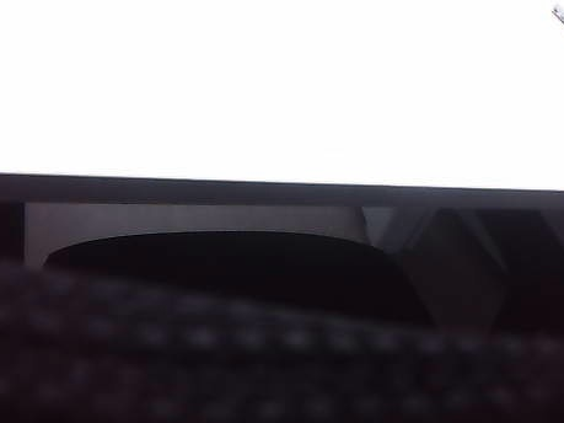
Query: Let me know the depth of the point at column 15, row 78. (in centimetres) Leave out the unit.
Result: 39.9
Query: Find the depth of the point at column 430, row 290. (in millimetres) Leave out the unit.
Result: 1381
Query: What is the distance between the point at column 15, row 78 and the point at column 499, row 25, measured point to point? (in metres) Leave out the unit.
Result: 0.575
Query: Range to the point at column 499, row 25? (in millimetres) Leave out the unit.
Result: 700
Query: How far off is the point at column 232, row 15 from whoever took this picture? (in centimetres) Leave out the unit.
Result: 53.8
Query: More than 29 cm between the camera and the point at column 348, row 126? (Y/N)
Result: Y
